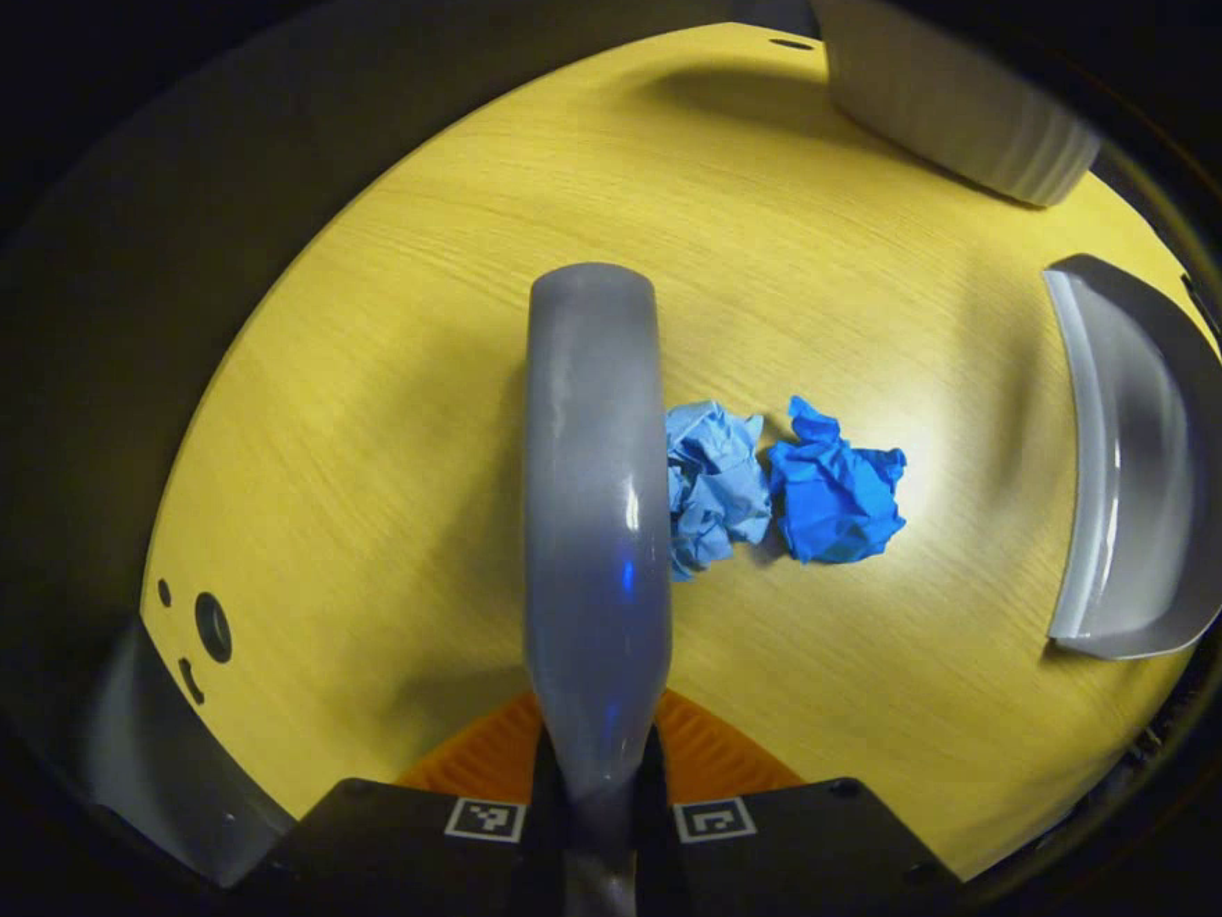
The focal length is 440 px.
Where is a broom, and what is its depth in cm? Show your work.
Location: (596, 496)
Endpoints: (525, 624), (669, 622)
Size in the image = √((669 - 525)² + (624 - 622)²) = 144 px
Real size ≈ 3.5 cm
Depth = focal length × real size / size in the image = 440 × 3.5 / 144 = 10.7 cm
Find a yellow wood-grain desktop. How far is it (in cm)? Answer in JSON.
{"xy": [378, 399], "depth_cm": 17.4}
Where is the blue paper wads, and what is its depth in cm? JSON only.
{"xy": [785, 478], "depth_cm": 12.4}
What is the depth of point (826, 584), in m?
0.132
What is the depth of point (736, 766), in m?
0.082
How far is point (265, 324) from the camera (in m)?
0.203
